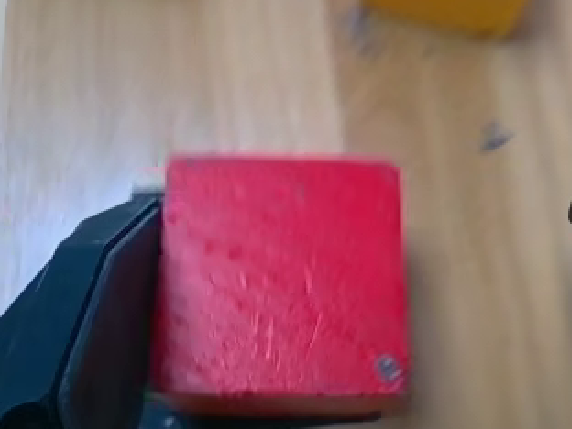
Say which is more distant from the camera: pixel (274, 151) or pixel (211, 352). pixel (274, 151)
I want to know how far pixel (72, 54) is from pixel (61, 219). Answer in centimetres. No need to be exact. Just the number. 5
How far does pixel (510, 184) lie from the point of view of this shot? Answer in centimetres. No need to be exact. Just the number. 17
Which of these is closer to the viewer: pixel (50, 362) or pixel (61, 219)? pixel (50, 362)
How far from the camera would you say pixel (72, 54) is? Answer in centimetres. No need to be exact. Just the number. 18
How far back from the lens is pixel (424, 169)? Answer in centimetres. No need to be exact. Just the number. 17
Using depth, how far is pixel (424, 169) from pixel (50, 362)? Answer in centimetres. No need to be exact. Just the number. 11
